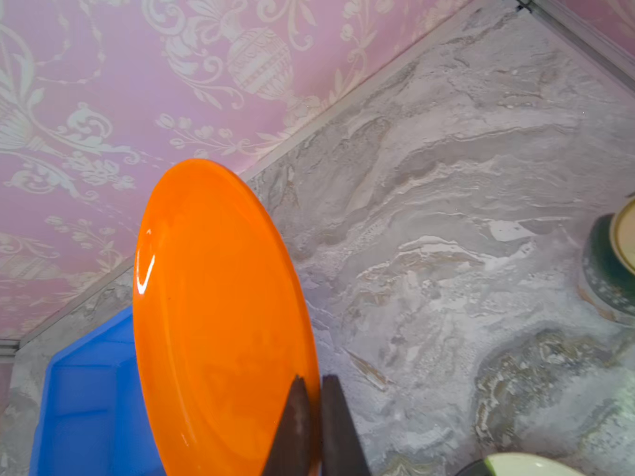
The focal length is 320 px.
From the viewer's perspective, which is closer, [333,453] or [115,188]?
[333,453]

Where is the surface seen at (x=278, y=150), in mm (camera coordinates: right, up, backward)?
(-63, 133, -499)

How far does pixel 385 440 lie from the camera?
1.022ft

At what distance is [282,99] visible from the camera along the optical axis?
44.5cm

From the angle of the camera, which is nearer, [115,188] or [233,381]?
[233,381]

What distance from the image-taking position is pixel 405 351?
1.060 ft

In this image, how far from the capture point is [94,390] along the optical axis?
1.602 feet

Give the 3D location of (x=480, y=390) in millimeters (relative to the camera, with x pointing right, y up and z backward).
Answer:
(141, -122, -286)

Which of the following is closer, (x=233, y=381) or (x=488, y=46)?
(x=233, y=381)

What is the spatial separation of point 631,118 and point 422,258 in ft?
0.706

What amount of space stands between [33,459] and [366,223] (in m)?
0.504

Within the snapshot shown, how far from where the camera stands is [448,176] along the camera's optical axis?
348 mm

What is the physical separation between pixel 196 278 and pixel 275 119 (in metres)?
0.373

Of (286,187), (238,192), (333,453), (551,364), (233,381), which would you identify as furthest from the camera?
(286,187)

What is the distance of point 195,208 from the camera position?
0.462 feet

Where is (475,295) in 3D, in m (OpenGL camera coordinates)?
(0.148, -0.049, -0.306)

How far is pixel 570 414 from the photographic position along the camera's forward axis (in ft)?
0.836

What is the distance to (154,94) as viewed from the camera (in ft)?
1.250

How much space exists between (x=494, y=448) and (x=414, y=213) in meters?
0.206

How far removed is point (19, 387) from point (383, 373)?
2.581 feet

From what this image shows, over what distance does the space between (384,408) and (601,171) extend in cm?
28.3

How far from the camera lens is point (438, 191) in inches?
13.71

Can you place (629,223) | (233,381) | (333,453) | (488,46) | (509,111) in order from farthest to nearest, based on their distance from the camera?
(488,46), (509,111), (629,223), (233,381), (333,453)
